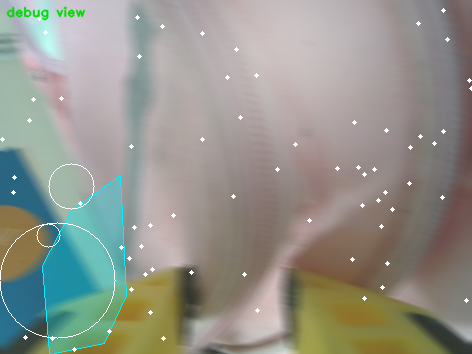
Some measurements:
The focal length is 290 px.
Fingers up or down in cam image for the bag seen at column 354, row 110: up
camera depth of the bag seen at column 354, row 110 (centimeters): 7
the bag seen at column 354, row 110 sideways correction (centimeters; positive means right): 3
